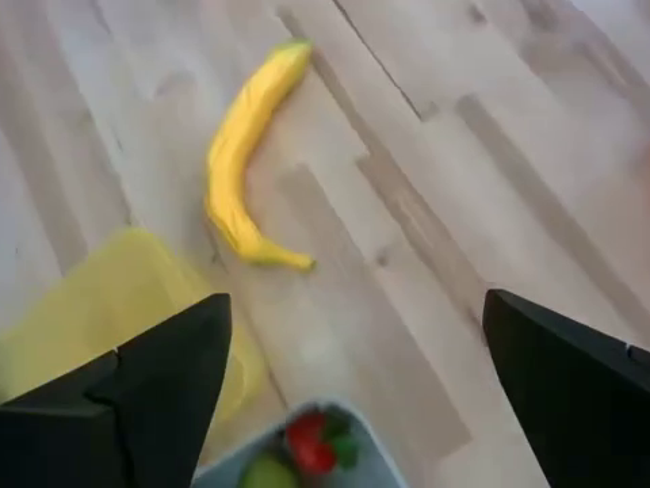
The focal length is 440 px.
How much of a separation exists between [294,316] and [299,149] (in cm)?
12.4

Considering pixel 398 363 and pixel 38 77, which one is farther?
pixel 38 77

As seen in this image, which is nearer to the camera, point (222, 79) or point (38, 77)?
point (222, 79)

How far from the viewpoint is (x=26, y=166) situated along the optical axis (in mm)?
372

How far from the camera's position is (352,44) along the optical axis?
348 mm

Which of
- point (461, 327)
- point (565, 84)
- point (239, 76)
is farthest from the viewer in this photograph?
point (239, 76)

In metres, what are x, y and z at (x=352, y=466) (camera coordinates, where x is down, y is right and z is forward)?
(0.135, 0.017, 0.269)

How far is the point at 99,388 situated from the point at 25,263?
355 millimetres

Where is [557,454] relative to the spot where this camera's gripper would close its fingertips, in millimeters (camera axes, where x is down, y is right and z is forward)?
(21, 32, -28)

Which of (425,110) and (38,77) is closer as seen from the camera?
(425,110)

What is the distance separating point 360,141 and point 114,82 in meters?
0.22

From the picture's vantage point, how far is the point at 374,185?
1.041 feet

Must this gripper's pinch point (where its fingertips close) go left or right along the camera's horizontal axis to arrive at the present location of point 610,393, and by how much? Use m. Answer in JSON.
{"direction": "right", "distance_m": 0.033}

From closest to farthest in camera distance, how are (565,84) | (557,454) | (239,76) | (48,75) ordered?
(557,454)
(565,84)
(239,76)
(48,75)

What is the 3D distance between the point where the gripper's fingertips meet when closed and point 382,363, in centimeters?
19.1

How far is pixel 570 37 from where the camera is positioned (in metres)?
0.32

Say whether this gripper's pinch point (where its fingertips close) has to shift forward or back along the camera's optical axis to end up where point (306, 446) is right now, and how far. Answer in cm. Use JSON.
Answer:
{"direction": "forward", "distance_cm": 15.5}

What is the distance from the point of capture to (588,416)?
73mm

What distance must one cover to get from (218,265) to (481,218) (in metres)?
0.19

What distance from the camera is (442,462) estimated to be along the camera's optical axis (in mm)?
269

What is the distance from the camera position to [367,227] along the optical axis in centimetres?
31.1

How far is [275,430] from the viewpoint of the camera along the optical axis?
0.29 metres

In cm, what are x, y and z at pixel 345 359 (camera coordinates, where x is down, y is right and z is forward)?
(7.6, 1.4, 29.3)

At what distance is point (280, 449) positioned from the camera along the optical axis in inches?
10.92

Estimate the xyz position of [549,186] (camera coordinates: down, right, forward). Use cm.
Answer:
(-3.9, 15.1, 29.6)

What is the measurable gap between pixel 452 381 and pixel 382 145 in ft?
0.56

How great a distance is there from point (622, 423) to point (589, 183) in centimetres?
27.1
